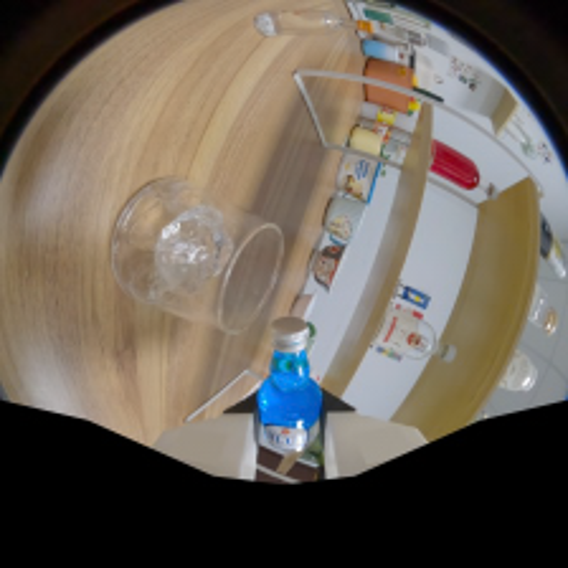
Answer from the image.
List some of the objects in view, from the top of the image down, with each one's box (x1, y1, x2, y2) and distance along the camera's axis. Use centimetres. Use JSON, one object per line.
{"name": "wooden shelf", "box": [322, 104, 434, 396], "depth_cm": 17.0}
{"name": "yellow container", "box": [350, 127, 383, 155], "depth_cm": 48.7}
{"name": "clear drinking glass", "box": [112, 178, 284, 335], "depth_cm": 9.0}
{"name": "small blue box", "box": [401, 287, 431, 309], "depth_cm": 179.6}

